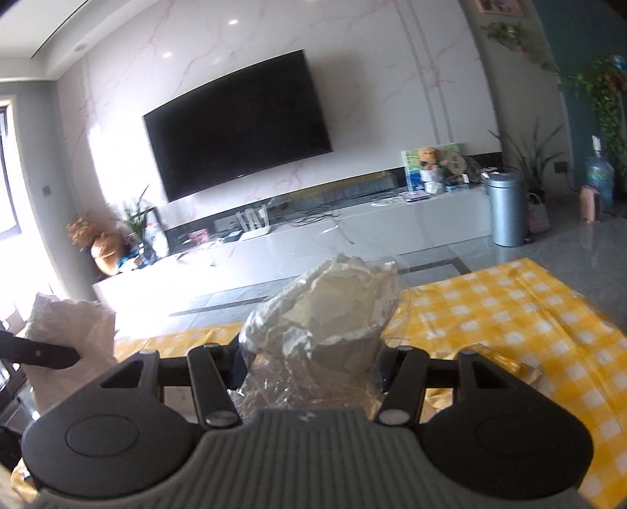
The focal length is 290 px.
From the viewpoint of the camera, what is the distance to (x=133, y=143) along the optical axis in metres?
1.789

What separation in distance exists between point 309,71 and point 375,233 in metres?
1.025

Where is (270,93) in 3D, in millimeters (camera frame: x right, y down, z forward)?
(-229, -994, 1511)

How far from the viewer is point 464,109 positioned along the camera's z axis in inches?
59.14

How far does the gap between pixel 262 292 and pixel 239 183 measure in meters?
0.731

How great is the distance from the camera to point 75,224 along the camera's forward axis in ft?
5.955

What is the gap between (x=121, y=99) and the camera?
166.2 cm

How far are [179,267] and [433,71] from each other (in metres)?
2.092

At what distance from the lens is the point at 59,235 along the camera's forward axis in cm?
185.7

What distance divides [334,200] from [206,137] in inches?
36.13

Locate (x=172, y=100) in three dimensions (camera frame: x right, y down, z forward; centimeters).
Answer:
(-89.6, -106.2, 156.3)

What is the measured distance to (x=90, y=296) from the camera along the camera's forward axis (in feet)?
6.959

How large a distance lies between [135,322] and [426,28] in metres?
2.806

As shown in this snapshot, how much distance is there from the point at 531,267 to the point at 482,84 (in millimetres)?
1634

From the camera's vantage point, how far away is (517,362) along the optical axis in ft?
0.879

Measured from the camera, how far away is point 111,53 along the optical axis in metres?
1.517

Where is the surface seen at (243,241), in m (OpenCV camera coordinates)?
(-0.391, -0.129, 1.736)

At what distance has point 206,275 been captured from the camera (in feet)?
6.077
